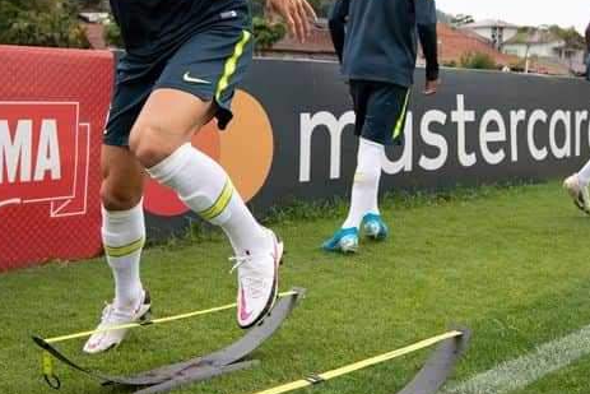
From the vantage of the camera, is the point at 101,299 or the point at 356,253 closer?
the point at 101,299

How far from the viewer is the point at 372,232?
18.1ft

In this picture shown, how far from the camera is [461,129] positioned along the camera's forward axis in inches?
324

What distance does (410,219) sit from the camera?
21.5 ft

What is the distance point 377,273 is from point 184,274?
44.3 inches

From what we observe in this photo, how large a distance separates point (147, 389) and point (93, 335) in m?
0.62

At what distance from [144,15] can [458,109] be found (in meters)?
5.59

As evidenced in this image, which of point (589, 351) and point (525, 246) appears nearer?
point (589, 351)

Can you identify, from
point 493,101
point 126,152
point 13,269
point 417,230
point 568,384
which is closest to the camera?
point 568,384

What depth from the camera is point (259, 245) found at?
3171 millimetres

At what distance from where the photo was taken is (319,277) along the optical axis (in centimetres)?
447

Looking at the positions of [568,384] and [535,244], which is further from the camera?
[535,244]

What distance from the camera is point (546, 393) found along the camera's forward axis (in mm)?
2618

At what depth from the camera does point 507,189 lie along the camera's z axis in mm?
8622

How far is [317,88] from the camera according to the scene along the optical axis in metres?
6.73

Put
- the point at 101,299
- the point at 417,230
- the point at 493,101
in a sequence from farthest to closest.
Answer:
the point at 493,101, the point at 417,230, the point at 101,299

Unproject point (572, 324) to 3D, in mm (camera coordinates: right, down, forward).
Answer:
(1238, 569, 3398)

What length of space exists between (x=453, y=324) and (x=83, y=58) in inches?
123

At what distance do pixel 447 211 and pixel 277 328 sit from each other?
4.07 m

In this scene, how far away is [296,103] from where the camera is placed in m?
6.59

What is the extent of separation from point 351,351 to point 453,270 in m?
1.60

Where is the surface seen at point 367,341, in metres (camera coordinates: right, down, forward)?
(0.31, 0.59, 3.30)

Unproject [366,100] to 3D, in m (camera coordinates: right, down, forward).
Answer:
(0.52, -0.70, 5.53)
